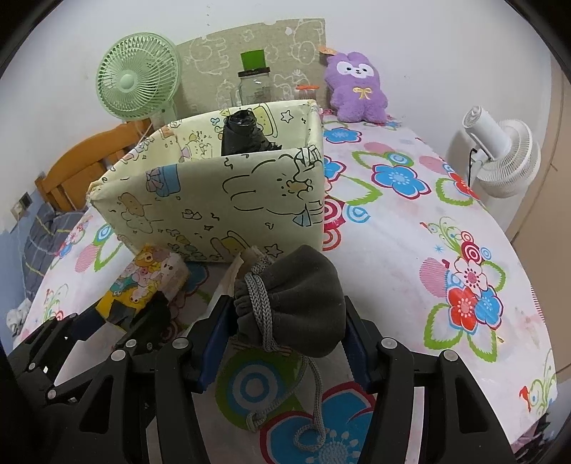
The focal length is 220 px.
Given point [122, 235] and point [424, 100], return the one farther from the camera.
point [424, 100]

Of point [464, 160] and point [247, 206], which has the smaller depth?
point [247, 206]

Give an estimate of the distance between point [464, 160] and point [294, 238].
85.1 cm

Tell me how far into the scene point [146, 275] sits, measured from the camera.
13.8 cm

